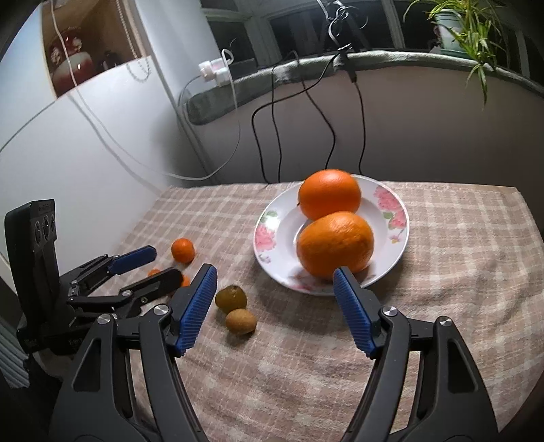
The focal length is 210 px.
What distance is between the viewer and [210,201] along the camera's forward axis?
0.41 m

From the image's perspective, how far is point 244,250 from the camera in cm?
28.0

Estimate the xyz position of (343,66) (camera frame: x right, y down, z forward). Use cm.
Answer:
(12.6, -26.7, 29.2)

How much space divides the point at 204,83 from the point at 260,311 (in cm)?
71.1

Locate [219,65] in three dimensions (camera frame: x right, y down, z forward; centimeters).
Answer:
(-12.7, -35.2, 38.8)

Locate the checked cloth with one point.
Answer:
[459, 272]

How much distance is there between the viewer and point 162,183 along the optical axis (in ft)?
1.72

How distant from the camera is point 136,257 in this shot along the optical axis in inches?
7.31

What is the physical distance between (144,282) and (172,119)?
1.825 feet

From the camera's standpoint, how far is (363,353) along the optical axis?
0.459 ft

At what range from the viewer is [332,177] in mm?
227

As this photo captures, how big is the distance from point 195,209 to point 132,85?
1.311 ft

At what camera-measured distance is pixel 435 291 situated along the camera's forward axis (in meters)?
0.15

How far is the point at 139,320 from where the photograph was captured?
6.7 cm

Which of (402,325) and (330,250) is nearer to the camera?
(402,325)

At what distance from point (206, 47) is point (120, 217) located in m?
0.66

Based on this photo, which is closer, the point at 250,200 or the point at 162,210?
the point at 250,200

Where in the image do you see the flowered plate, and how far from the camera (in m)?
(391,207), 0.218 m

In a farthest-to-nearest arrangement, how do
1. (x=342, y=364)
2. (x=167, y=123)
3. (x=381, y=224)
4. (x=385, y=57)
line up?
(x=167, y=123) > (x=385, y=57) > (x=381, y=224) > (x=342, y=364)
